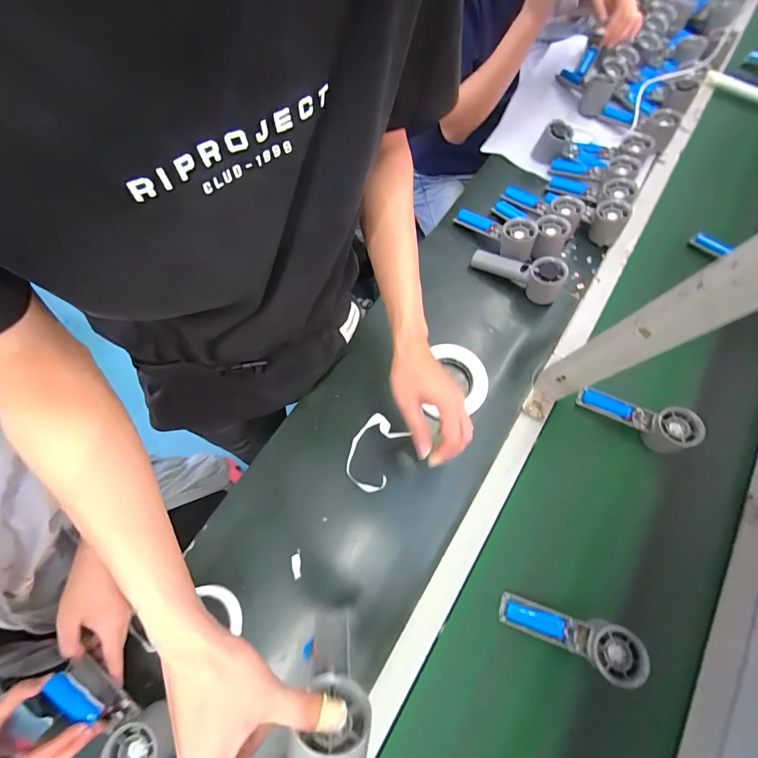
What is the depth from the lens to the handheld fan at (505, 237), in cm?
65.5
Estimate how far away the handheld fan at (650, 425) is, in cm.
54.3
